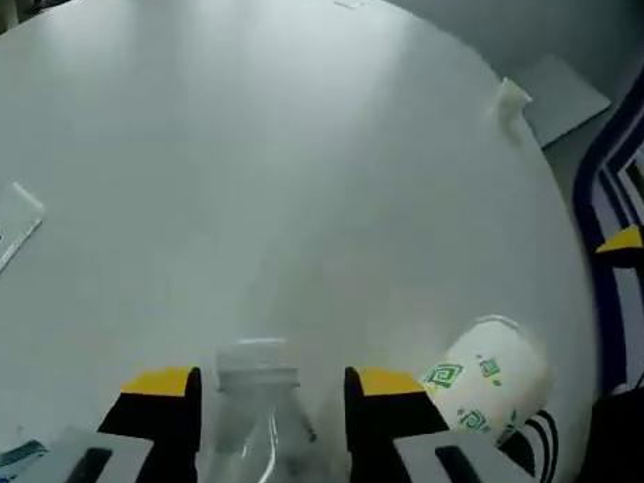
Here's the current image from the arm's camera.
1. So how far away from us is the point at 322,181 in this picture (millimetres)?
219mm
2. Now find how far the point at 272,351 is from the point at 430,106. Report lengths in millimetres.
362mm
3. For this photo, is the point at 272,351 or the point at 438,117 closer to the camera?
the point at 272,351
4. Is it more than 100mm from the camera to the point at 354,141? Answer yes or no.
yes
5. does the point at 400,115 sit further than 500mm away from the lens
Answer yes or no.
no
